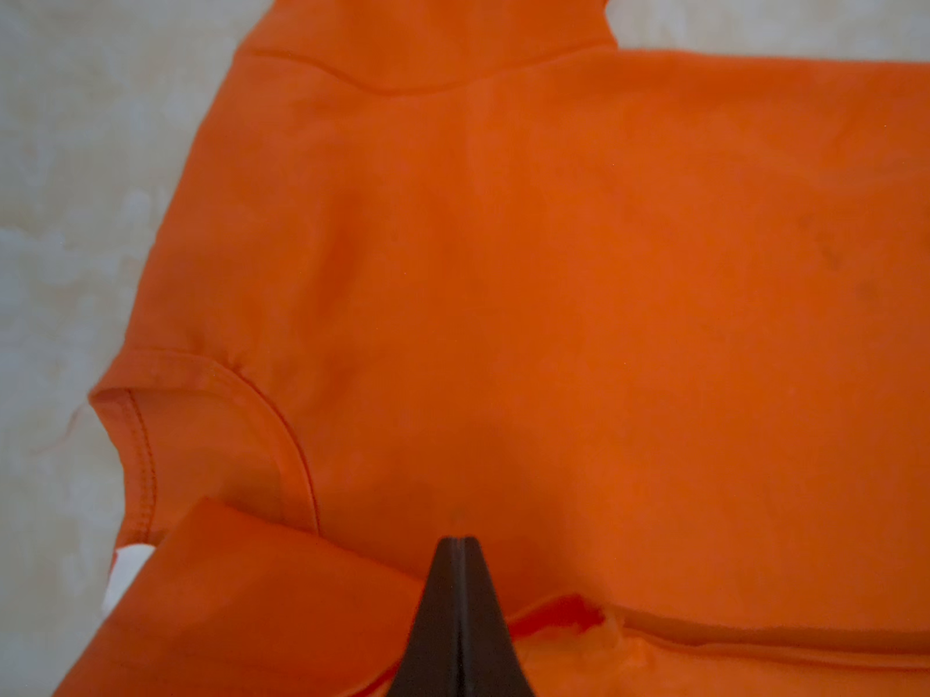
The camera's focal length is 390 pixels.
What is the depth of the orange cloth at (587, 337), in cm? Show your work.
Real span: about 22.1 cm
Endpoints: (544, 596), (635, 52)
Span in the image = sqrt((635 - 544)^2 + (596 - 52)^2) = 552 px
Distance from the camera = focal length * real span / span in the image = 390 * 22.1 / 552 = 15.6 cm
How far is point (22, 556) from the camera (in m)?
0.152
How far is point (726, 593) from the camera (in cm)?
14.3
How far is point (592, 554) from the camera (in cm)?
14.5
